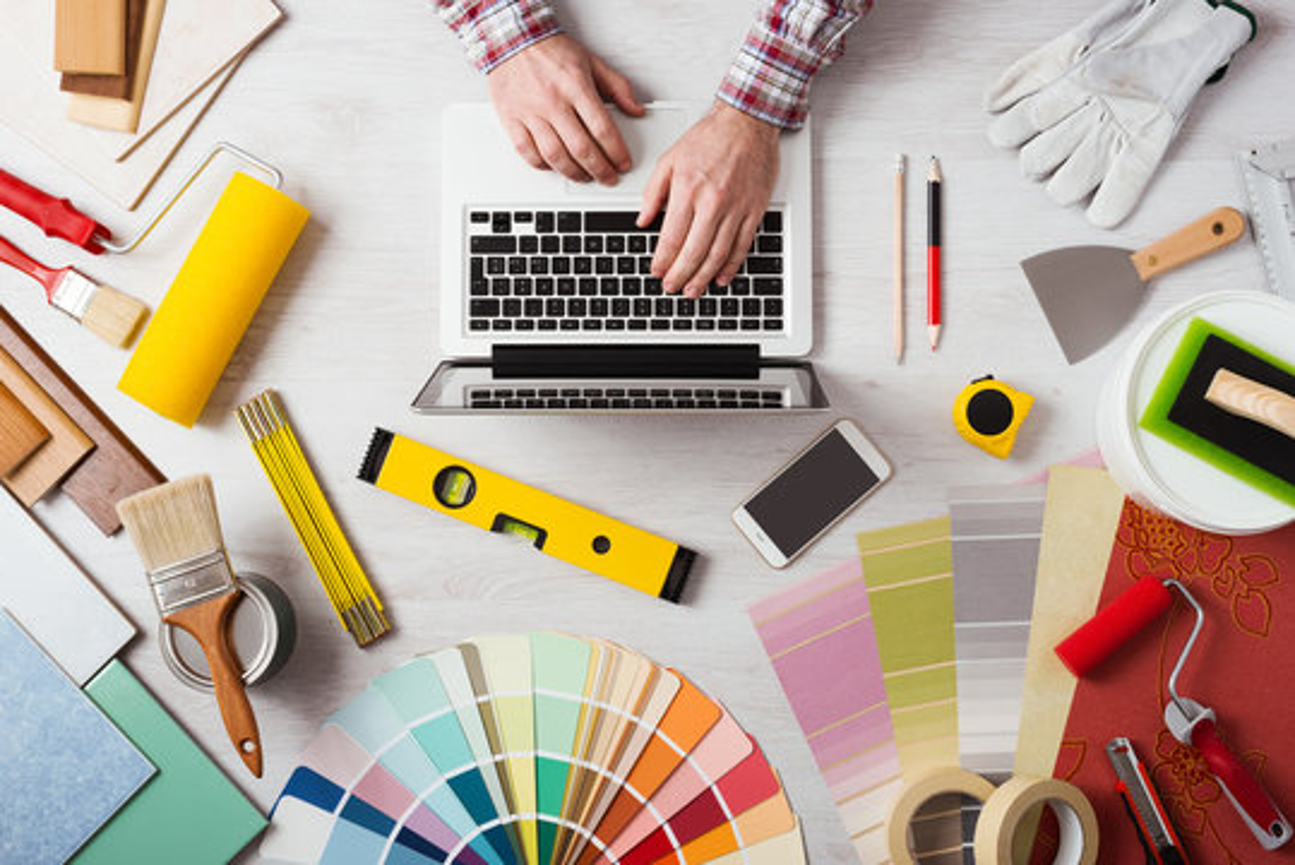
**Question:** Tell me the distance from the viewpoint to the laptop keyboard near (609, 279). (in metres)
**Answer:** About 1.079 metres.

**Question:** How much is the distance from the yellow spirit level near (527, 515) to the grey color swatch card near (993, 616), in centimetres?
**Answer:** About 42.0 centimetres.

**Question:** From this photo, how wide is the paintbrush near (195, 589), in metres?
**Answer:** About 0.065 metres.

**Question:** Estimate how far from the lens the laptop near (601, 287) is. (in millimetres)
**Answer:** About 1078 millimetres.

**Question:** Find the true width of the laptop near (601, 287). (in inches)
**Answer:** About 12.7 inches.

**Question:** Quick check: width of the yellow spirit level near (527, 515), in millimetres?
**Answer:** About 42 millimetres.

